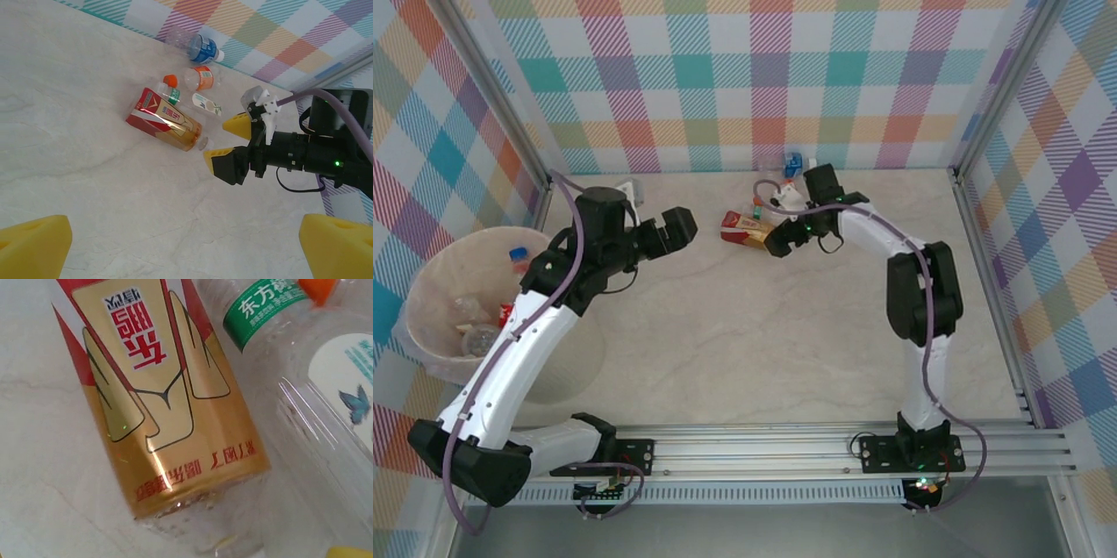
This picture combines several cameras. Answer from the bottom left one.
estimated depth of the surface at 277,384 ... 6 inches
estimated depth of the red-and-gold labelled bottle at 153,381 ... 5 inches
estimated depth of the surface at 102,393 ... 5 inches
